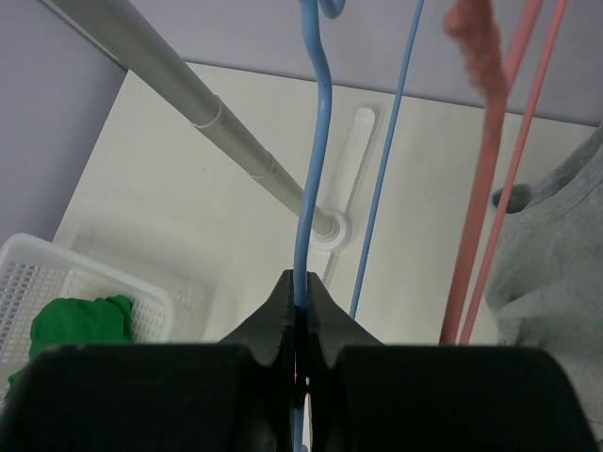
Check whether the spot at (541, 133) lies at a greater depth than the spot at (197, 34). (Y/N) -> N
distance the spot at (113, 79) and the spot at (578, 265) -> 83.7 centimetres
Quick check: how far is the spot at (154, 192) from the spot at (177, 279)? -> 16.2 centimetres
Give the depth of the spot at (154, 192) relative to the camera. -> 63.3 centimetres
